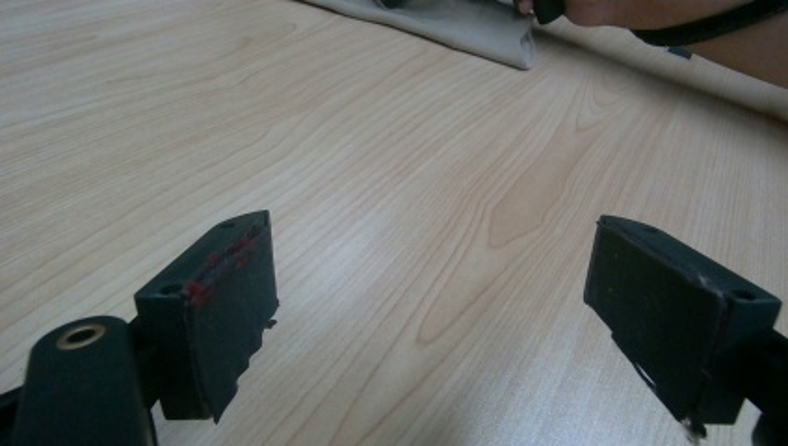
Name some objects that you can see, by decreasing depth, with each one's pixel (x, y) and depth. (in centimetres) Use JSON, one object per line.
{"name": "grey fabric pouch", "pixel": [491, 30], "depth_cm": 33.0}
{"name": "black strap", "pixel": [660, 38], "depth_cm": 31.1}

